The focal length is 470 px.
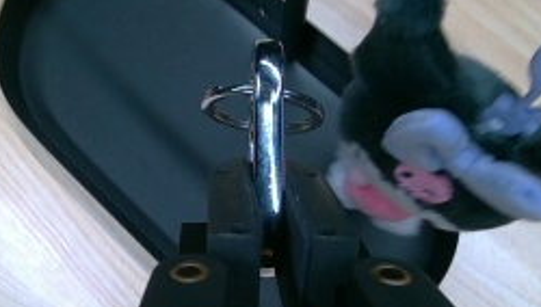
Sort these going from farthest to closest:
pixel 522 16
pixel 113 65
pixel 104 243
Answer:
pixel 522 16, pixel 113 65, pixel 104 243

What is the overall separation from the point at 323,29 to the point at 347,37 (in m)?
0.016

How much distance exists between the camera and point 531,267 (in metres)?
0.274

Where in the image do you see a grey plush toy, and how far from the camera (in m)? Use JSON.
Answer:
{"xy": [436, 156], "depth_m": 0.155}

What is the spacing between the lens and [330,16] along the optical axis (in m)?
0.309

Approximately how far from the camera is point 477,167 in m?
0.149

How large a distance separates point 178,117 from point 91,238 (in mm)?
90

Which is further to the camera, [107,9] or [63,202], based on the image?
[107,9]

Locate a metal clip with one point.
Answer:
(265, 119)

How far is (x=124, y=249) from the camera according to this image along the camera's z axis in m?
0.269

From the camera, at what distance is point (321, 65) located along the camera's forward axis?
293mm

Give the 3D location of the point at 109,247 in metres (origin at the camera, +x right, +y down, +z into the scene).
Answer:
(-0.096, 0.056, 0.269)

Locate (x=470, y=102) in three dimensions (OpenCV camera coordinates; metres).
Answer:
(0.059, -0.015, 0.149)

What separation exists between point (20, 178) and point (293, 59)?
7.23 inches

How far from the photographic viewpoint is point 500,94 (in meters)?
0.145

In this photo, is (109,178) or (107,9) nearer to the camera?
(109,178)

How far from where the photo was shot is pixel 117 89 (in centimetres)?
28.9

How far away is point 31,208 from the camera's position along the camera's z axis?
10.75 inches

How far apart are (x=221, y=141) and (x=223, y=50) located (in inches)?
2.29
